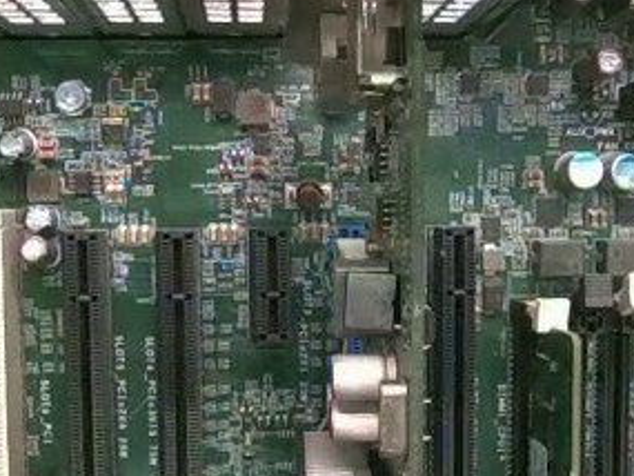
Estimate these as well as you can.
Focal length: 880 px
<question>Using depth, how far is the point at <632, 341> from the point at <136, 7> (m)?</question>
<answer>distance from the point at <632, 341> to the point at <136, 7> is roughly 0.131 metres</answer>
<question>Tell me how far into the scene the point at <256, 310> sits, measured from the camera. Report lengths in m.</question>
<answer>The distance between the lens and the point at <256, 310> is 0.188 metres.</answer>
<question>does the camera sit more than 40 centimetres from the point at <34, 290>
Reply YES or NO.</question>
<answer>NO</answer>
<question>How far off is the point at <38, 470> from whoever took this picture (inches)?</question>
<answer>The camera sees the point at <38, 470> at a depth of 7.6 inches.</answer>
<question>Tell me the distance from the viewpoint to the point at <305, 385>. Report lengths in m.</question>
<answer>The point at <305, 385> appears at a camera distance of 0.199 metres.</answer>
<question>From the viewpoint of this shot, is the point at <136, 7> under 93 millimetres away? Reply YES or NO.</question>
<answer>NO</answer>
